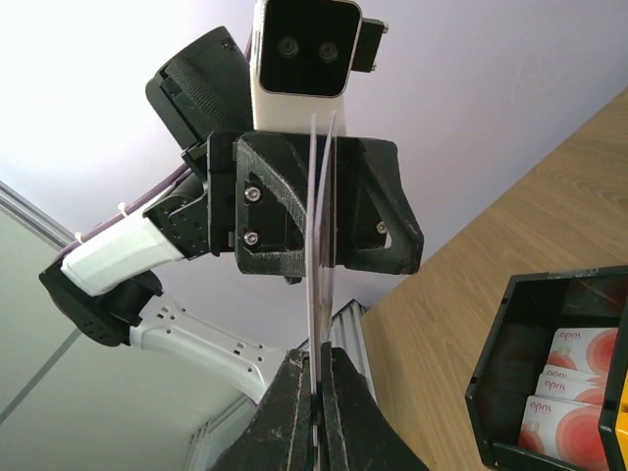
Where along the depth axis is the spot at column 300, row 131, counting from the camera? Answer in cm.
18.9 centimeters or so.
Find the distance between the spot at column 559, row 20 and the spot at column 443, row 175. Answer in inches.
It's about 11.7 inches.
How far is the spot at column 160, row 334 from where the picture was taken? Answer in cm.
It's about 45.5 centimeters away.
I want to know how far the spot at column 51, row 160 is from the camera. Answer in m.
Somewhere near 0.667 meters.
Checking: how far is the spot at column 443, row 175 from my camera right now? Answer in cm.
Its depth is about 69.7 centimeters.
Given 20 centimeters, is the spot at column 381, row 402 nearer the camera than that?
no
